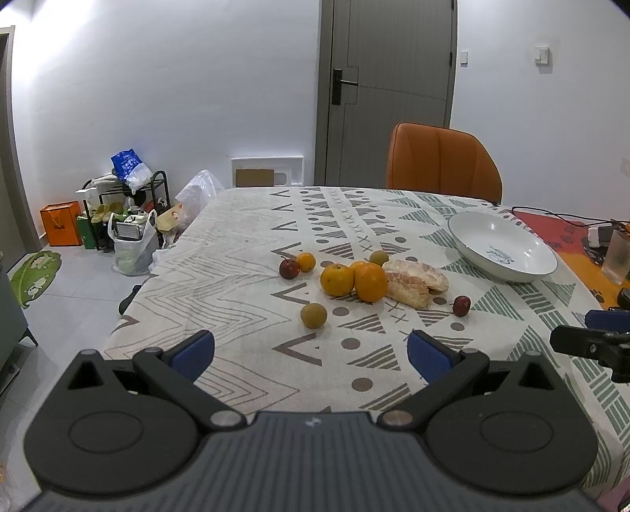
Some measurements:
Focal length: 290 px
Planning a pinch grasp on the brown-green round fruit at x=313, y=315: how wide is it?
2.7 centimeters
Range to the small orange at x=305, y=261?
36.6 centimeters
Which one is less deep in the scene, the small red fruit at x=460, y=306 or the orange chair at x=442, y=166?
the small red fruit
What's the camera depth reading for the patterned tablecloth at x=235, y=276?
35.3 centimeters
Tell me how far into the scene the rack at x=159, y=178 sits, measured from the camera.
171.0 centimeters
